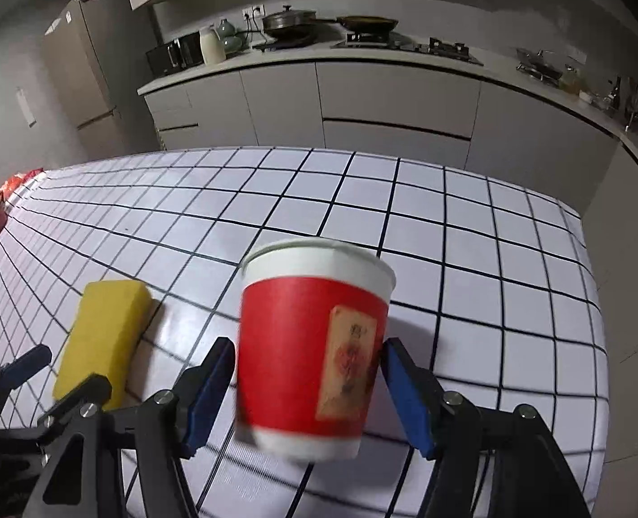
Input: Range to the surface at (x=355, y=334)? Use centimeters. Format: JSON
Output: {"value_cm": 8.7}
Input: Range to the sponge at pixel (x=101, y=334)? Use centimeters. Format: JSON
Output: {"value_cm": 13.7}
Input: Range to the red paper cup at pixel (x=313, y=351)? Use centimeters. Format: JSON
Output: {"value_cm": 8.1}
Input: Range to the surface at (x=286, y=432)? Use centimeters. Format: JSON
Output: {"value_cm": 7.4}
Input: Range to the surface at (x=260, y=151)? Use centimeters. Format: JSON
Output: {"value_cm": 29.5}
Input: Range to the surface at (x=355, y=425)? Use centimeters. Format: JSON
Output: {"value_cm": 8.3}
